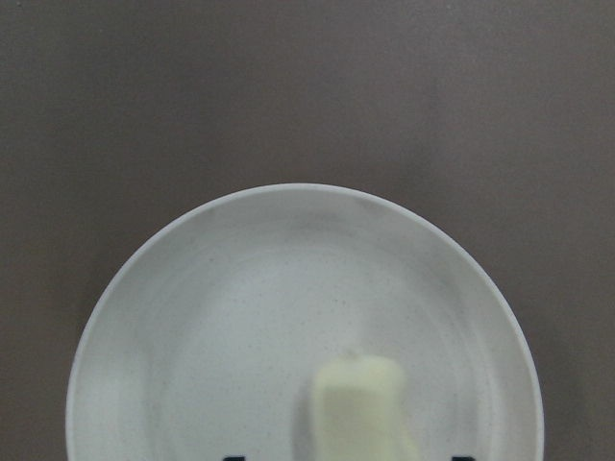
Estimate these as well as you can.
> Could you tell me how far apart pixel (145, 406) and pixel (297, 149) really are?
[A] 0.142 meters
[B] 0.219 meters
A
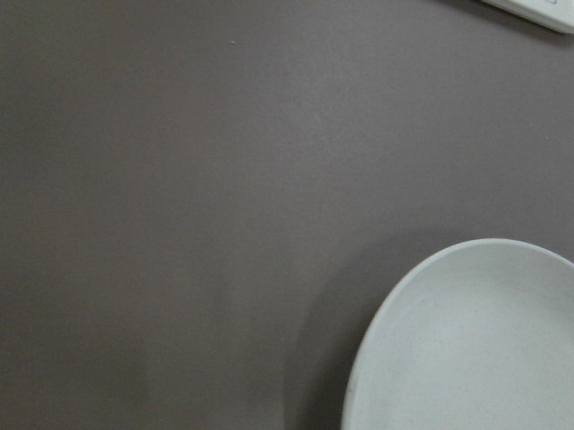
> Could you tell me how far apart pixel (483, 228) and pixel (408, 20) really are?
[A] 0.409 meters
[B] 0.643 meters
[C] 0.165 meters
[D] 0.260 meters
C
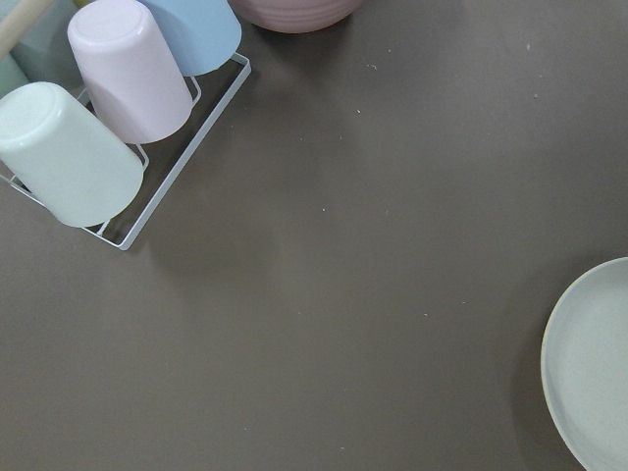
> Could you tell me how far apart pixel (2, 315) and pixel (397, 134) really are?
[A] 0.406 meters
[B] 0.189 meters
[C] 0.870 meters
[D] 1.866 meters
A
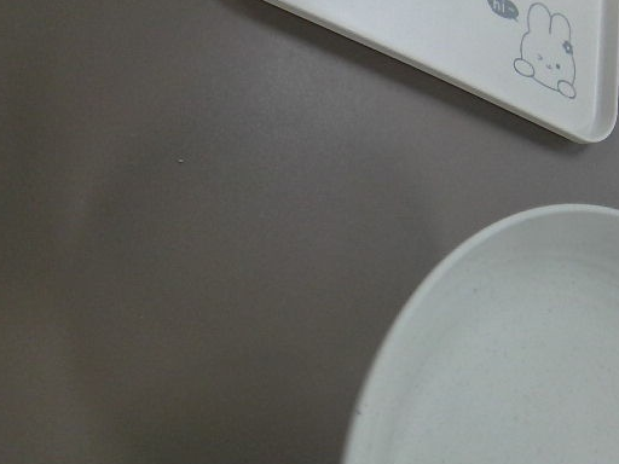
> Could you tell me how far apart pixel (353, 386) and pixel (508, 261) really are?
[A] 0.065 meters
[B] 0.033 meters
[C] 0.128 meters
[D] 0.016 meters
C
